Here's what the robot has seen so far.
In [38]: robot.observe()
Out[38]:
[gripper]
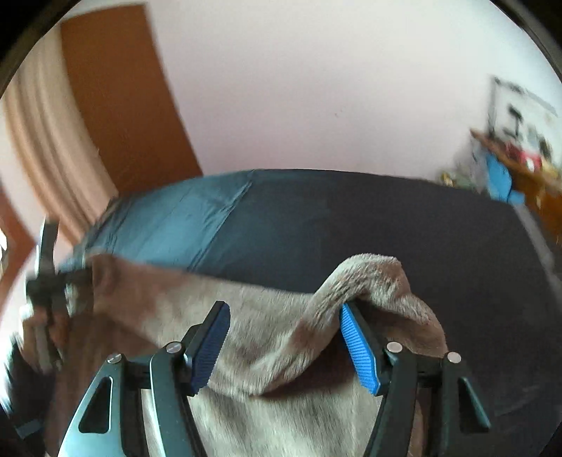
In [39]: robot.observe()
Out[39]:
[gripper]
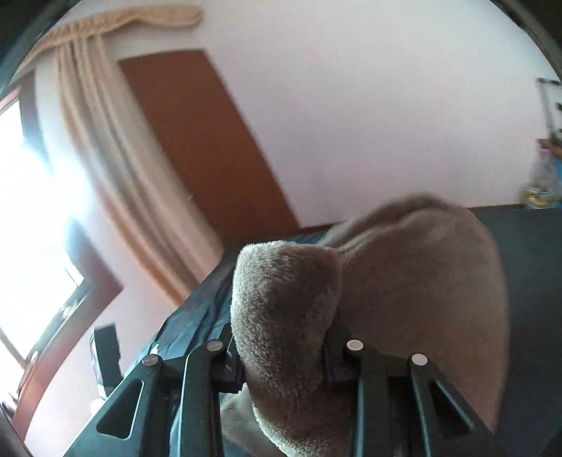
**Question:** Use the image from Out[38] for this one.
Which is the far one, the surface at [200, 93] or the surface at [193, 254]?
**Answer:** The surface at [200, 93].

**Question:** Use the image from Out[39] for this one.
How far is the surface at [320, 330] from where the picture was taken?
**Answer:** Maybe 84 mm.

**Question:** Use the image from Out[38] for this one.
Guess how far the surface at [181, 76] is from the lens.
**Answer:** Looks like 1163 mm.

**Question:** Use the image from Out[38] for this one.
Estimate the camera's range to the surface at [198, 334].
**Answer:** It's 82 mm away.

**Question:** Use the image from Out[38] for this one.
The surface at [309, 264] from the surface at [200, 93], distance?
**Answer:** Estimated: 1731 mm.

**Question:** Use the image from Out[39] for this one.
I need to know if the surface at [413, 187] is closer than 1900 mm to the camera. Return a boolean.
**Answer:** True

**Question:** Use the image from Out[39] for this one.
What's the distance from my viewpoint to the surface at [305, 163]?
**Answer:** Depth: 1618 mm.

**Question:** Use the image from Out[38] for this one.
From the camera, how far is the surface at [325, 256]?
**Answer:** Its depth is about 213 mm.

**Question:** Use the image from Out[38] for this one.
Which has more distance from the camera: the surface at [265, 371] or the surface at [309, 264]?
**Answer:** The surface at [309, 264] is deeper.

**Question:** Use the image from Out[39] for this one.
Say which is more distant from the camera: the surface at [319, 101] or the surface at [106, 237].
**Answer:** The surface at [319, 101] is further away.

